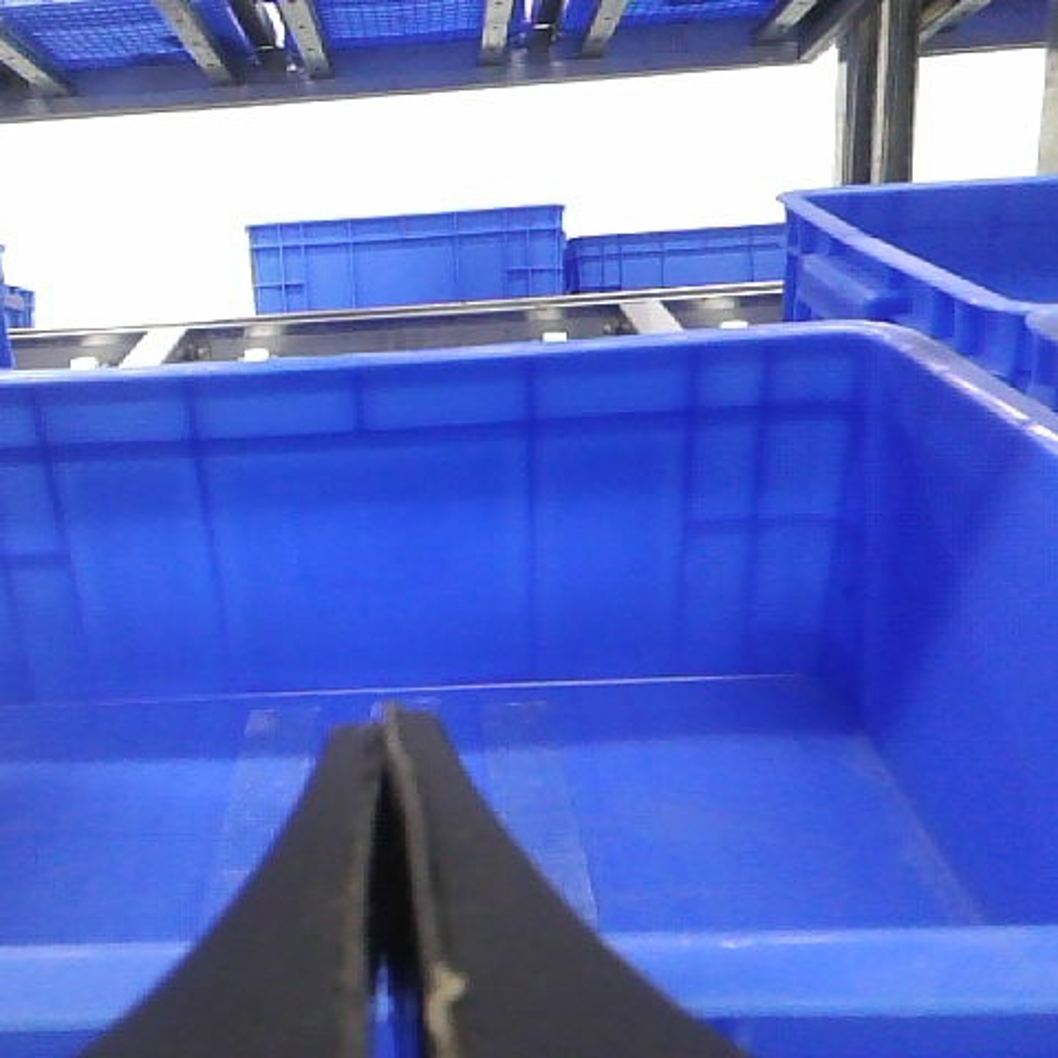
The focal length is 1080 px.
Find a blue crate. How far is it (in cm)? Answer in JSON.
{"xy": [474, 254], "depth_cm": 133.0}
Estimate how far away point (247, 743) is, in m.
0.455
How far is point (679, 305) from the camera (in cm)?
102.1
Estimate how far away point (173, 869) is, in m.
0.394
